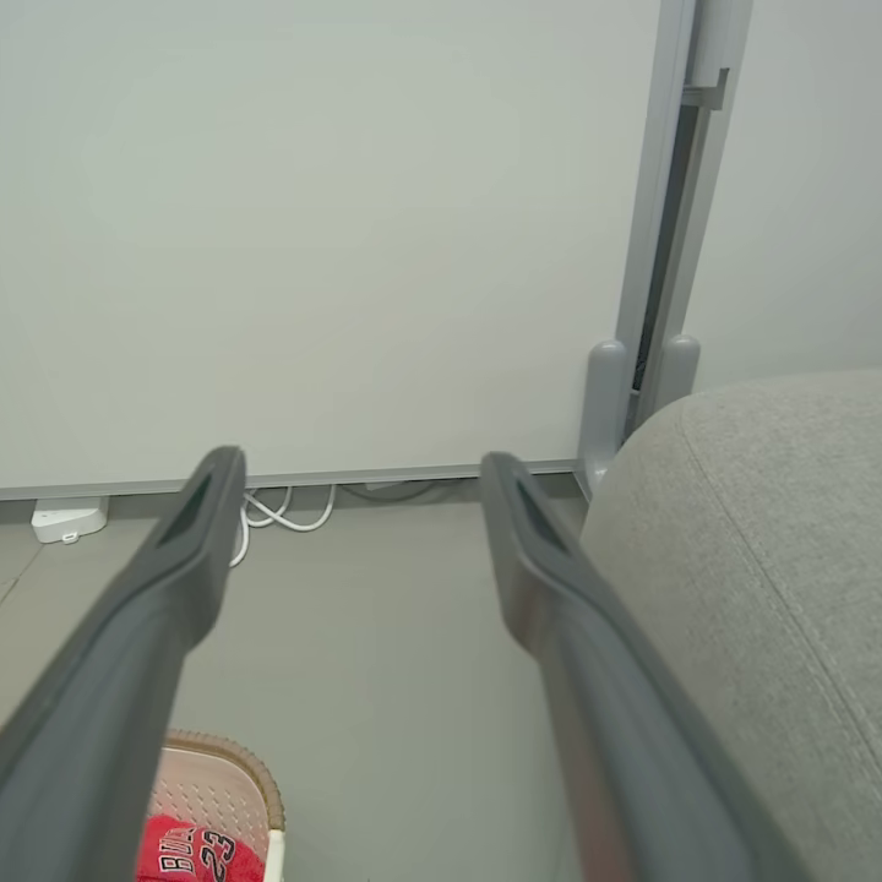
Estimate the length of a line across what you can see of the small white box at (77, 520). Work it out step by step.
Actual size ≈ 10.0 cm
Edges: (32, 520), (107, 520)
Apparent size = 107 - 32 = 75 px
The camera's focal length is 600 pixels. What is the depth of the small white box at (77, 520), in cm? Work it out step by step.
Distance from the camera = focal length · actual size / apparent size = 600 · 10.0 / 75 = 80.0 cm
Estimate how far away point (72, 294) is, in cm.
64.8
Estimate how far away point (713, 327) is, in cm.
64.8
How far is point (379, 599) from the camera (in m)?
0.696
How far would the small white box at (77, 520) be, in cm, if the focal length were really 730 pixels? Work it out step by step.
Distance from the camera = focal length · actual size / apparent size = 730 · 10.0 / 75 = 97.3 cm
